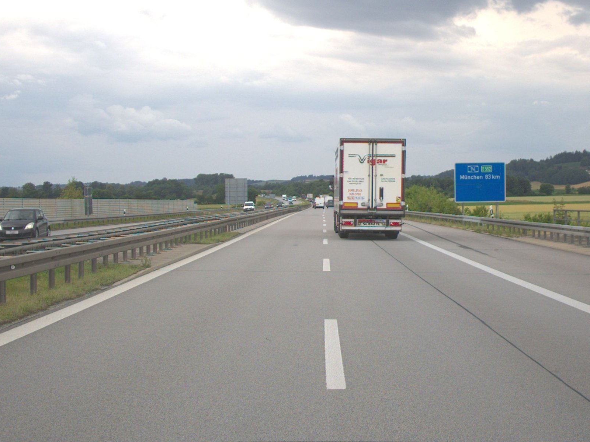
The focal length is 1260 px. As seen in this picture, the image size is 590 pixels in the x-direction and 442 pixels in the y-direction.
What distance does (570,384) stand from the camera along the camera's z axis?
10.7m

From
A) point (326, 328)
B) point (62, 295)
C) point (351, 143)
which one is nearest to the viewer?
point (326, 328)

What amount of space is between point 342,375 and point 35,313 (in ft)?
21.9

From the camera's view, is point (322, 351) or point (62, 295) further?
point (62, 295)

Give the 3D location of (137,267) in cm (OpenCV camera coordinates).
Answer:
(-324, 96, 2611)

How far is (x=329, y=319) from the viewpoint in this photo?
16.6m

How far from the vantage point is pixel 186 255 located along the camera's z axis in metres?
33.5

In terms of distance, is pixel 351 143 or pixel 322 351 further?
pixel 351 143

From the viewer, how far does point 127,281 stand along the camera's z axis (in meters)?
23.5

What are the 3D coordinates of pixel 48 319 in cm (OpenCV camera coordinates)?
(-313, 125, 1612)

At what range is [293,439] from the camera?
26.8ft

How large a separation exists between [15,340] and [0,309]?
12.0 feet

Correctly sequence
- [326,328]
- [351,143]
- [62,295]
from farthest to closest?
[351,143] → [62,295] → [326,328]

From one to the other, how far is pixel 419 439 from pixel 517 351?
5147mm

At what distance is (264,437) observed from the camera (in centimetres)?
837

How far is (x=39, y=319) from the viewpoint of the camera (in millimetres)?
16273

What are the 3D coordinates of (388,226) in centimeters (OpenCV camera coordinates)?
(361, 21, 4888)

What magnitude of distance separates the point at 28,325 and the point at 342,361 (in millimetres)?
5007

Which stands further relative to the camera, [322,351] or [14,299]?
[14,299]

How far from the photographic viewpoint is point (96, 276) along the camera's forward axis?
2443 cm

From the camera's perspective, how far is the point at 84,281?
23043mm

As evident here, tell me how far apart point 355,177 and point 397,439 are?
132 ft

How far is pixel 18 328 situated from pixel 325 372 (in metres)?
5.27
